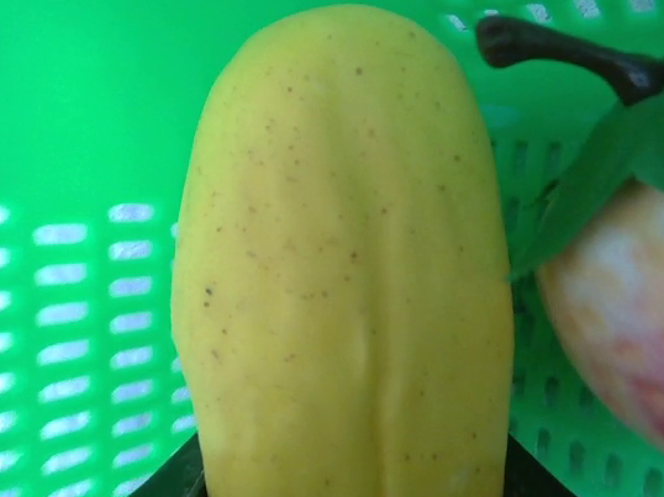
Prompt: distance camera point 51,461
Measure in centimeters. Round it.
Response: Close to 9 cm.

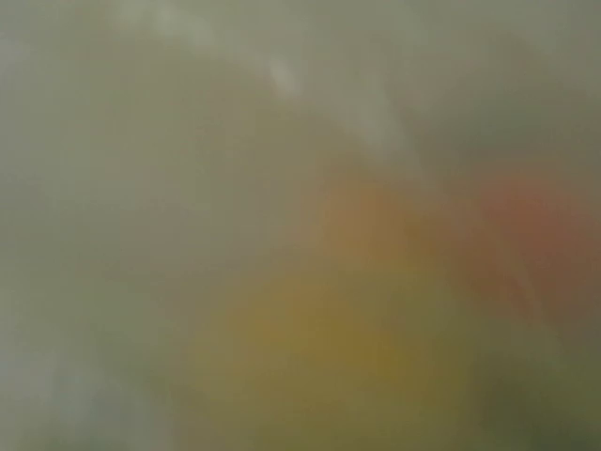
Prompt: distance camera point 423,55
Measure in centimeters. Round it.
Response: Close to 20 cm.

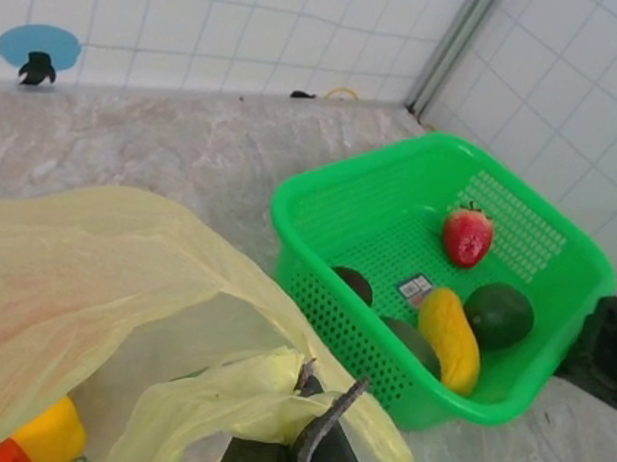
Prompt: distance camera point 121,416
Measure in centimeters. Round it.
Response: Close to 38 cm.

